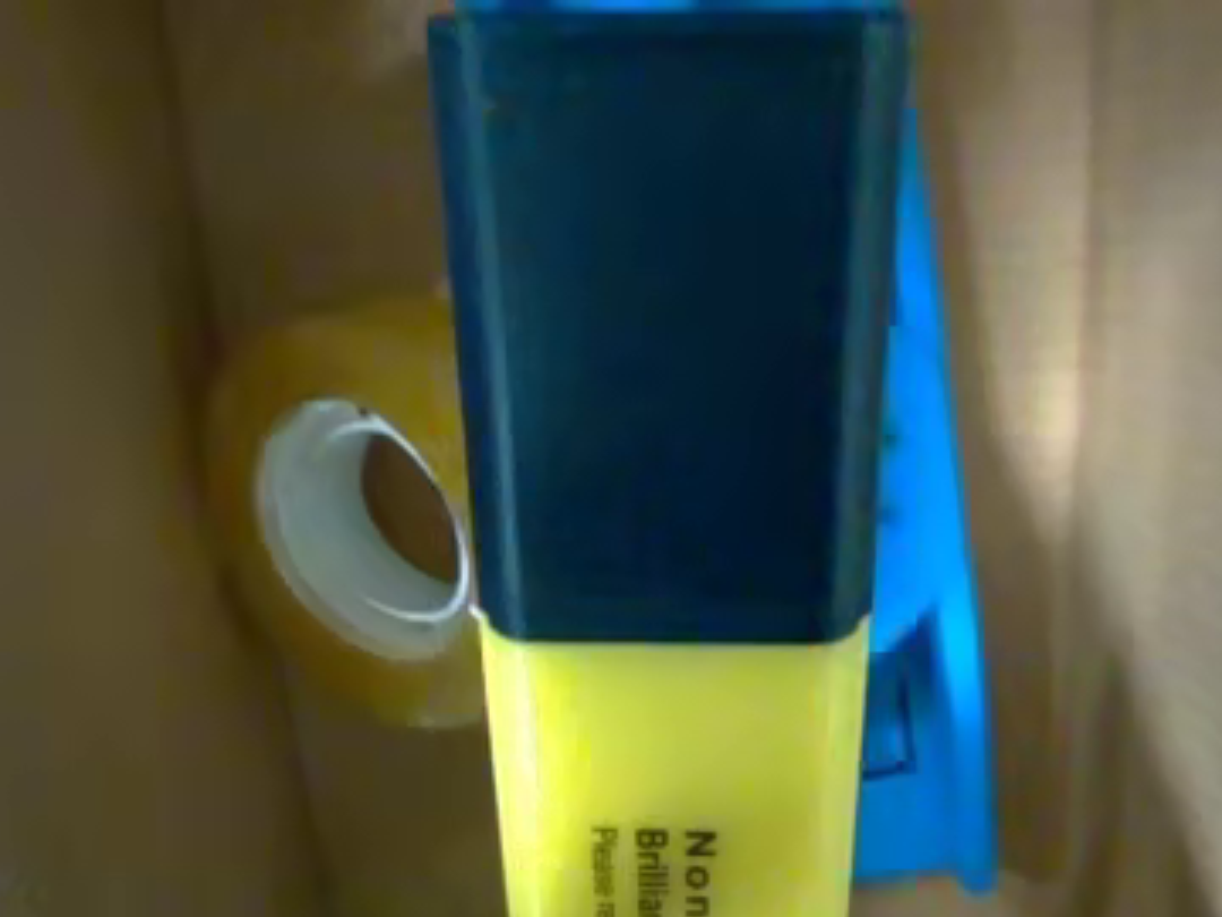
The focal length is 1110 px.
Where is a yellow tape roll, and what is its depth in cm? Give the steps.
Pixel: (341, 388)
Opposite edges: (323, 316), (356, 702)
Size in the image = sqrt((356 - 323)^2 + (702 - 316)^2) = 387 px
Real size ≈ 5.4 cm
Depth = focal length * real size / size in the image = 1110 * 5.4 / 387 = 15.5 cm
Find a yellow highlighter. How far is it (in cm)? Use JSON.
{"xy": [673, 140], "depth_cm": 5.6}
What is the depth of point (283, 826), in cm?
17.6
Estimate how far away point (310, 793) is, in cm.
18.5
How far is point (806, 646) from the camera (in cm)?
6.7
